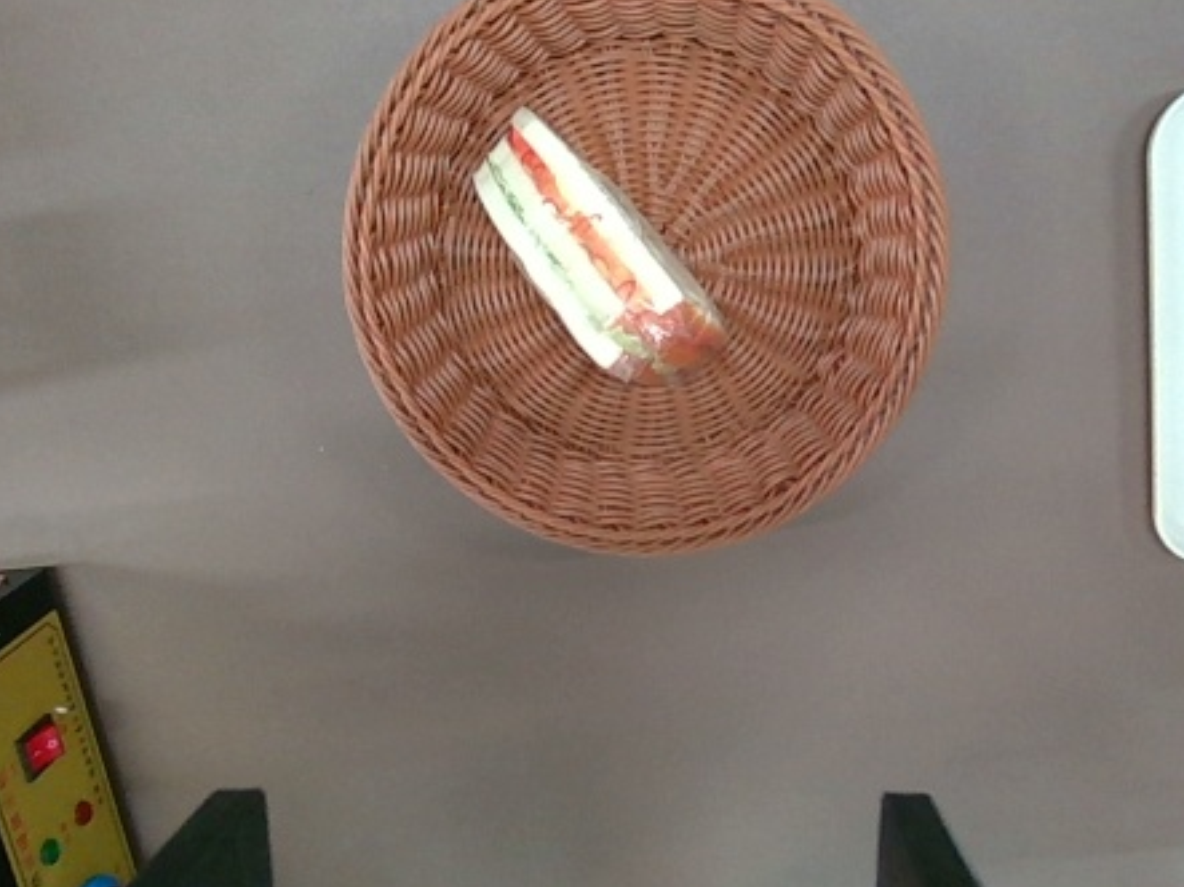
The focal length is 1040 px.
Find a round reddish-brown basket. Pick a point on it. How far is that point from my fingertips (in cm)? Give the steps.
Where the fingertips would meet: pixel (582, 808), depth ≈ 16.3 cm
Round reddish-brown basket: pixel (827, 372), depth ≈ 55.3 cm
Ahead = object depth − fingertip depth = 55.3 − 16.3 = 39.0 cm
Right of the fingertips ≈ 10.2 cm
Down from the fingertips ≈ -10.8 cm
Straight-line distance = √(ahead² + right² + down²) = √(39.0² + 10.2² + (-10.8)²) = 41.7 cm
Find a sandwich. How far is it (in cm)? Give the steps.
Location: (597, 252)
Edge pixels: (541, 290), (637, 213)
Size in the image = √((637 − 541)² + (290 − 213)²) = 123 px
Real size ≈ 5.4 cm
Depth = focal length × real size / size in the image = 1040 × 5.4 / 123 = 45.7 cm
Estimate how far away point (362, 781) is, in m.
0.64
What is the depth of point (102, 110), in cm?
53.0
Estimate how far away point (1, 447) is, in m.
0.58
